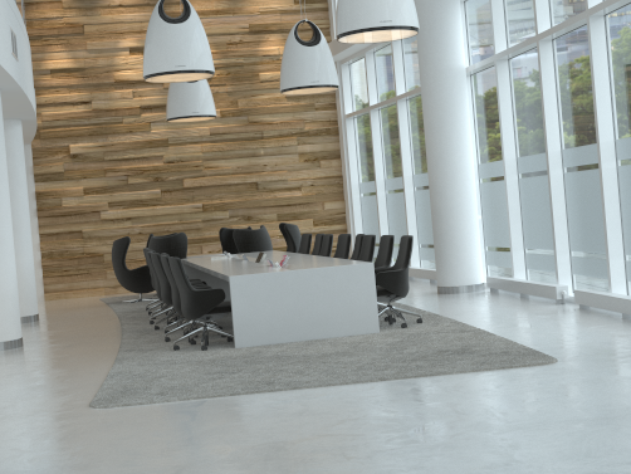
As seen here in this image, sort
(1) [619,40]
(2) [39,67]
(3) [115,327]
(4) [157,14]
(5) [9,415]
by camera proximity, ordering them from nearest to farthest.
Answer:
1. (5) [9,415]
2. (1) [619,40]
3. (4) [157,14]
4. (3) [115,327]
5. (2) [39,67]

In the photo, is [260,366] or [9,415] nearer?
[9,415]

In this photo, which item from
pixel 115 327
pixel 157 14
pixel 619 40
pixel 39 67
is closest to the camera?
pixel 619 40

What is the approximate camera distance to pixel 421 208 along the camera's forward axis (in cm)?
1925

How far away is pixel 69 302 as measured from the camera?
68.5 ft

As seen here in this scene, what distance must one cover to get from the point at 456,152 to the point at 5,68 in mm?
6436

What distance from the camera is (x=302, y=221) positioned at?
22.7 meters

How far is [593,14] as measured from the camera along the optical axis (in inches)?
457

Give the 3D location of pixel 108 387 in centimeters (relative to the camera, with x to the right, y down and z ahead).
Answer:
(-171, 124, 923)

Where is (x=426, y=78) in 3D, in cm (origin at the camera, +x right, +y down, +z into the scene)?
(156, -222, 1561)

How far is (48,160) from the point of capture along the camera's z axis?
864 inches

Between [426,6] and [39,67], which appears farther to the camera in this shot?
[39,67]

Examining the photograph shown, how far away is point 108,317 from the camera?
54.5ft

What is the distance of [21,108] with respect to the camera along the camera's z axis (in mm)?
15677

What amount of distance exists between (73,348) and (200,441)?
20.5 feet

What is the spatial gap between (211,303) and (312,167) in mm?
11670

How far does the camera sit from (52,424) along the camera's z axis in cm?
778

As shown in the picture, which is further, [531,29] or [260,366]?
[531,29]

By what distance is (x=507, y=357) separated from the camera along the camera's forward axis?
8.99 metres

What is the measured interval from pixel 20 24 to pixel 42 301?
8.84 meters

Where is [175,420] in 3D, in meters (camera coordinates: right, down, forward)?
(-0.94, 1.23, 7.52)

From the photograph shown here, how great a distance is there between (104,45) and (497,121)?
9604 mm

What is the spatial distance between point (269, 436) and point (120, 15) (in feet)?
55.1
